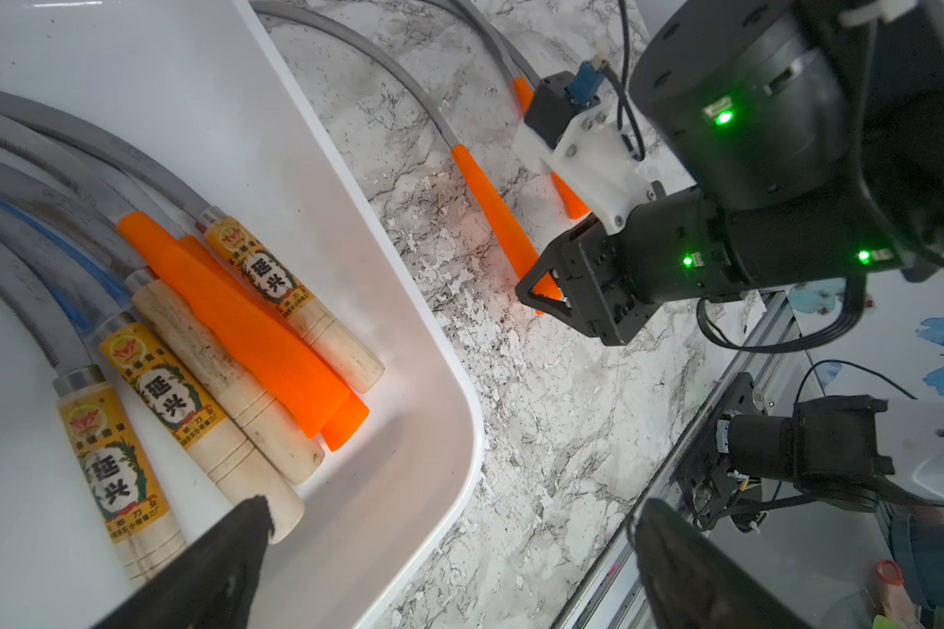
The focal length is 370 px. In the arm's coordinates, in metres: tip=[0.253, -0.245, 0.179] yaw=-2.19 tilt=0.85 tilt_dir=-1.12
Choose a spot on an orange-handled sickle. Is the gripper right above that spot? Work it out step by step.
Orange-handled sickle: at (276, 356)
Where the gripper would land: (326, 453)
Gap right in the picture ~ -0.033 m
Gap up in the picture ~ 0.050 m
Picture right, in the arm's axes = (cos(yaw), sin(yaw)) = (cos(-2.19), sin(-2.19)) = (-0.580, -0.814)
Picture up, in the arm's axes = (-sin(yaw), cos(yaw)) = (0.814, -0.580)
Move = gap right * picture right + gap up * picture up = -0.033 * (-0.580, -0.814) + 0.050 * (0.814, -0.580) = (0.060, -0.002) m
New position = tip + move = (0.253, -0.245) + (0.060, -0.002) = (0.313, -0.247) m
Distance to move = sqrt(0.060**2 + (-0.002)**2) = 0.060 m
Lined up (within 0.02 m)? 0.060 >= 0.02, so no
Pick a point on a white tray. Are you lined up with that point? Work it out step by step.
White tray: at (143, 47)
Where the gripper would land: (326, 453)
Gap right in the picture ~ -0.122 m
Gap up in the picture ~ 0.223 m
Picture right, in the arm's axes = (cos(yaw), sin(yaw)) = (cos(-2.19), sin(-2.19)) = (-0.580, -0.814)
Picture up, in the arm's axes = (-sin(yaw), cos(yaw)) = (0.814, -0.580)
Move = gap right * picture right + gap up * picture up = -0.122 * (-0.580, -0.814) + 0.223 * (0.814, -0.580) = (0.252, -0.030) m
New position = tip + move = (0.253, -0.245) + (0.252, -0.030) = (0.505, -0.275) m
Distance to move = sqrt(0.252**2 + (-0.030)**2) = 0.254 m
Lined up (within 0.02 m)? 0.254 >= 0.02, so no
